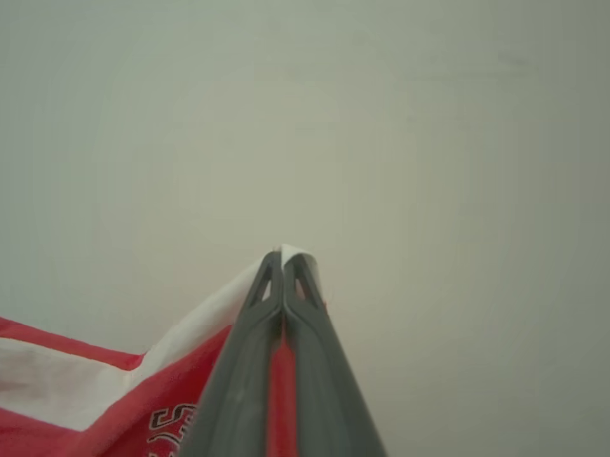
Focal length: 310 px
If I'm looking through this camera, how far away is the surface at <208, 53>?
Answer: About 32.8 cm.
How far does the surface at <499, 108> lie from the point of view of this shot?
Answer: It's about 29.0 cm away.
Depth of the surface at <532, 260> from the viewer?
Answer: I'd say 27.9 cm.
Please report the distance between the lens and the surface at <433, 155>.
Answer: About 29.8 cm from the camera.
